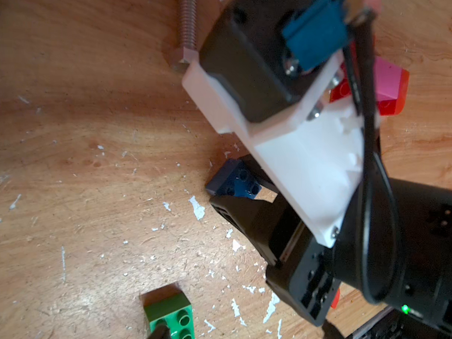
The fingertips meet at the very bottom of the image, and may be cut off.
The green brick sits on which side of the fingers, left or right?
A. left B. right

A. left

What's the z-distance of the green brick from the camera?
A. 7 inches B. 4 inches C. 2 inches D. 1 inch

A. 7 inches

